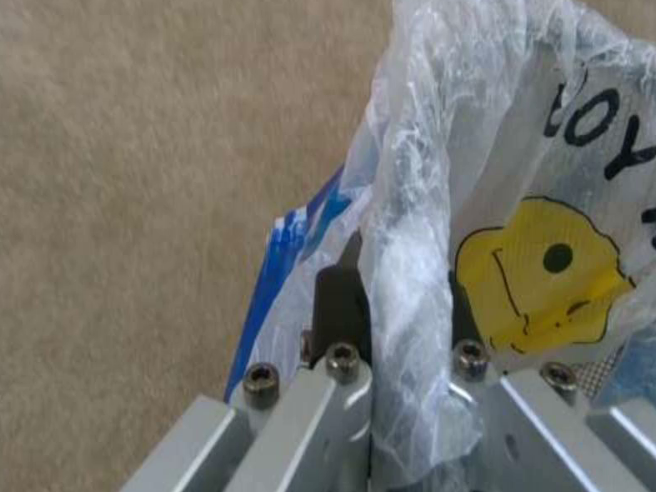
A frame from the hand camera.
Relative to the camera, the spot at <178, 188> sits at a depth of 401 mm.
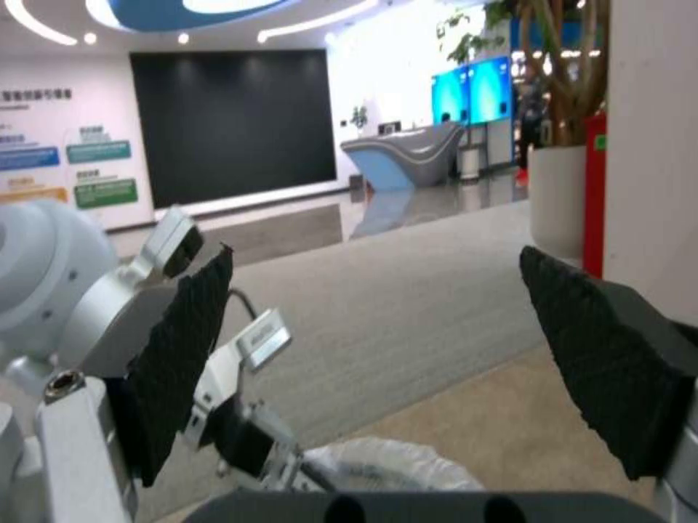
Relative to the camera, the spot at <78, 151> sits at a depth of 5177 mm.
